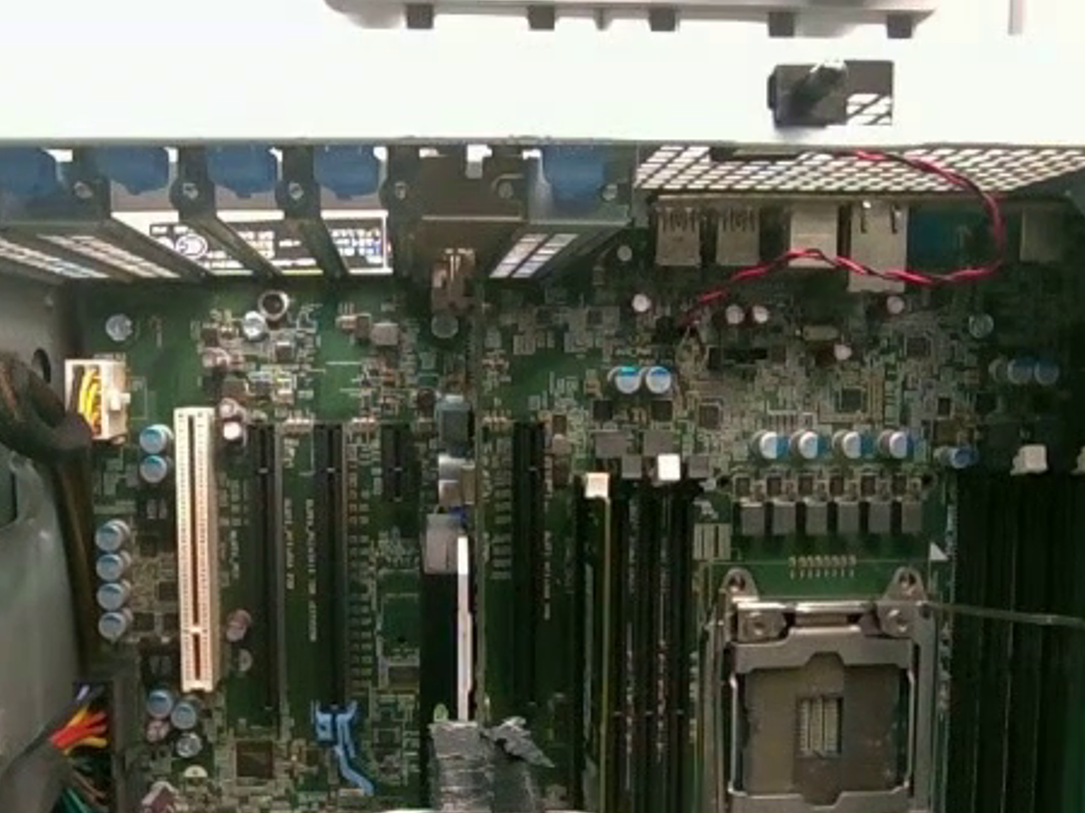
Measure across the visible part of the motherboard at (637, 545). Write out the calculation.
Physical span ≈ 31.6 cm
Endpoints: (98, 508), (1079, 577)
Span in the image = √((1079 − 98)² + (577 − 508)²) = 983 px
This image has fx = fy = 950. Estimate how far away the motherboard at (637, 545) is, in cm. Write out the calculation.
Depth = focal length × physical span ÷ span in the image = 950 × 31.6 ÷ 983 = 30.5 cm
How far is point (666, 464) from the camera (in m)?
0.281
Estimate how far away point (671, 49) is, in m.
0.144
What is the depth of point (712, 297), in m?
0.266
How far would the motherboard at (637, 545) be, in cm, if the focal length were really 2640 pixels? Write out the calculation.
Depth = focal length × physical span ÷ span in the image = 2640 × 31.6 ÷ 983 = 84.9 cm
